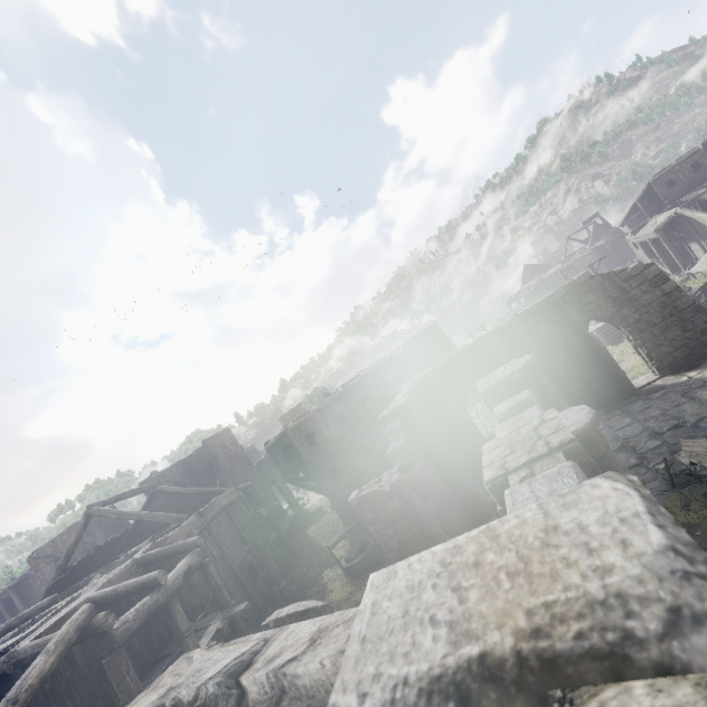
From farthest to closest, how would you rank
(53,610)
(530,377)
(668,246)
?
(668,246)
(53,610)
(530,377)

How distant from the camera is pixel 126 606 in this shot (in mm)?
11863

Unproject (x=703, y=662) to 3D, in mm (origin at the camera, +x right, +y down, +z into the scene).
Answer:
(365, 324, 376)

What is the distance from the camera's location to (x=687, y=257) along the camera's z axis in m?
34.0

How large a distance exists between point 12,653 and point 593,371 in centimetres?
2272

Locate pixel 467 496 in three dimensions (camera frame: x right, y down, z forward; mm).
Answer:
(4859, 6147, 15367)

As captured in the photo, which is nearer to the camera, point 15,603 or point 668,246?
point 668,246

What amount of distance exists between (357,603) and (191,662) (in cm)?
1630

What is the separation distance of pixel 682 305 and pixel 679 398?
4.50 m

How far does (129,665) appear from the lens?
341 inches

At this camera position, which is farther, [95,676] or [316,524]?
[316,524]

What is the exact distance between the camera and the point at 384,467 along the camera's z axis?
23.7m

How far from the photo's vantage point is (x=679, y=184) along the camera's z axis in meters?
38.9

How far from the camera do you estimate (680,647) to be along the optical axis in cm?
39

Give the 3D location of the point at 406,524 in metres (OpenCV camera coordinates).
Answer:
(1.54, 4.97, 10.39)

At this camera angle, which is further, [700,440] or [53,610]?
[53,610]

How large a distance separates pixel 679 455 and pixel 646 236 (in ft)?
103

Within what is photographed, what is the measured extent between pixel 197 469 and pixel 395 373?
23.0 m

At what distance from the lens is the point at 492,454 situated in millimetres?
5427

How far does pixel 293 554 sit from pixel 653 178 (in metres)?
52.7

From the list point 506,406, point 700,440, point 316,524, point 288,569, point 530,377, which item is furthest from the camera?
point 316,524

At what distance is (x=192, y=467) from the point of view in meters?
34.9

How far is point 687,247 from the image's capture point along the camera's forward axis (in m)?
33.3
